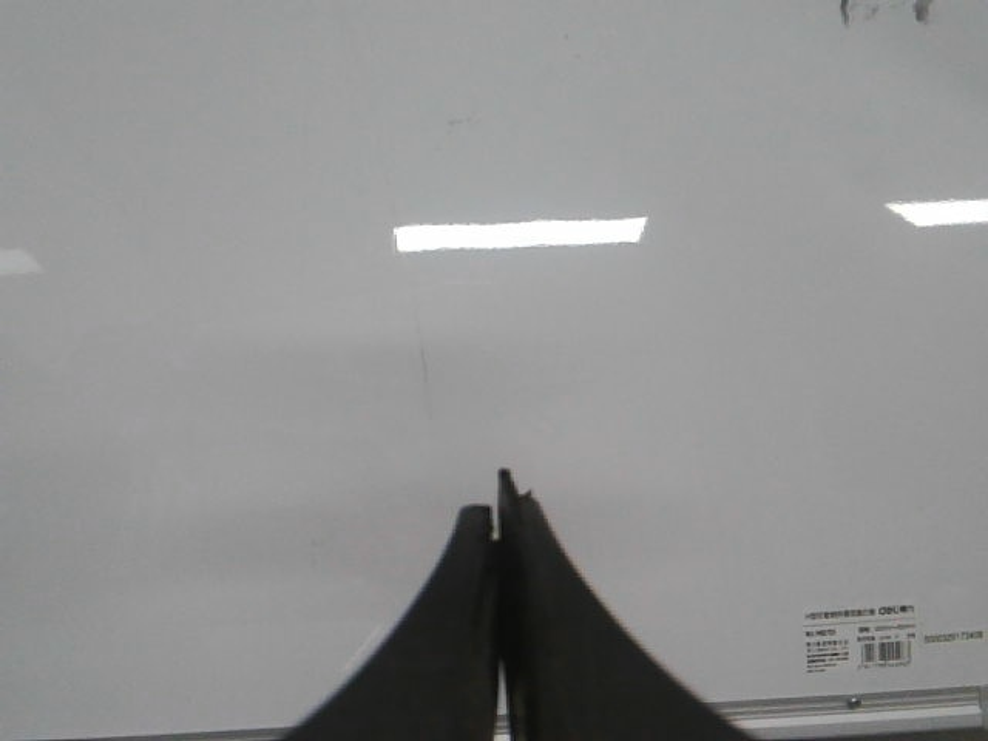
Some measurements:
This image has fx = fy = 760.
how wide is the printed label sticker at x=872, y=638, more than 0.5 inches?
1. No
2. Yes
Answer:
2
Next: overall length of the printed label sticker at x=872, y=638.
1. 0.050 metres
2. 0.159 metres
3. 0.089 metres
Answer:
1
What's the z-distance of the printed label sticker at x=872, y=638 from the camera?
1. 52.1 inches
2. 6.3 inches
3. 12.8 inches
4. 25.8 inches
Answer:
3
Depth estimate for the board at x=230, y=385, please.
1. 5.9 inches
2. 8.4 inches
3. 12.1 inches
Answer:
3
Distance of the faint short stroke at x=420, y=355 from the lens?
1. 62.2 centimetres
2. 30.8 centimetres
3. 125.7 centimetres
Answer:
2
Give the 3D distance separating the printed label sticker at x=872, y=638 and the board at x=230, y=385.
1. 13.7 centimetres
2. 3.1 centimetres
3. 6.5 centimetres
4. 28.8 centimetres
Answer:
4
